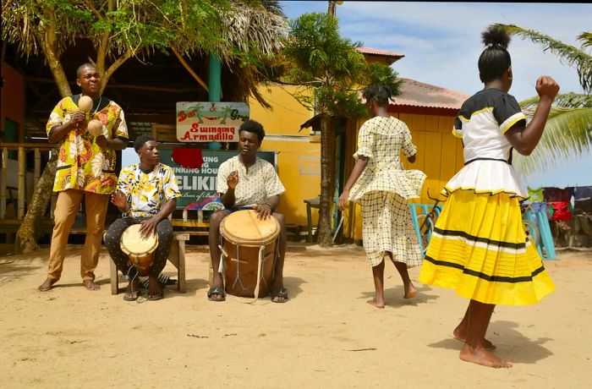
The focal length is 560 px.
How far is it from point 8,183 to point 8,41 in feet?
8.39

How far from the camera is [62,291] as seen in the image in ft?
15.2

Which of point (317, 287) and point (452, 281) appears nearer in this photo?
point (452, 281)

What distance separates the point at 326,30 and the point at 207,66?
254cm

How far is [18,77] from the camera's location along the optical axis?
36.3 feet

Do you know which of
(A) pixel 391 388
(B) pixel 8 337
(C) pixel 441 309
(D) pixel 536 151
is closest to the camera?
(A) pixel 391 388

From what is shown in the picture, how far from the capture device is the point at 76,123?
4480mm

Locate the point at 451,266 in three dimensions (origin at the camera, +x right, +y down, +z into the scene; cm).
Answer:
(81, 38, 293)

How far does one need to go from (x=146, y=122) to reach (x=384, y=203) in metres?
10.9

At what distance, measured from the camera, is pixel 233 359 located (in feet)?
9.56

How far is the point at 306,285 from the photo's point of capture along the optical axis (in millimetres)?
5219

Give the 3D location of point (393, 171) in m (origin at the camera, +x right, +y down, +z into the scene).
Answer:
(0.75, -0.18, 4.32)

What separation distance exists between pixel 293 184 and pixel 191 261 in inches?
377

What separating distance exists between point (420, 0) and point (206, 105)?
7174mm

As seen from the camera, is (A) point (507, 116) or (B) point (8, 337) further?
(B) point (8, 337)

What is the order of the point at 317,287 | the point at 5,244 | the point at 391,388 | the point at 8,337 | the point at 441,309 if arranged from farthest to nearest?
the point at 5,244 > the point at 317,287 > the point at 441,309 > the point at 8,337 > the point at 391,388

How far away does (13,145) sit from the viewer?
7578 millimetres

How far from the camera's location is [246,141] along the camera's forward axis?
4.58 m

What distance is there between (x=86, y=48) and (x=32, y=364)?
8533 millimetres

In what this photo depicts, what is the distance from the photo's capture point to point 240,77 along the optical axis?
31.6 ft

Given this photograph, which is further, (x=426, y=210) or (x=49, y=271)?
(x=426, y=210)

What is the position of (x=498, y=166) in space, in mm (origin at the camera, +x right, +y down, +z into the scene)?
(1028, -144, 2848)

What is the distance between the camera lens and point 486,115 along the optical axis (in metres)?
2.85
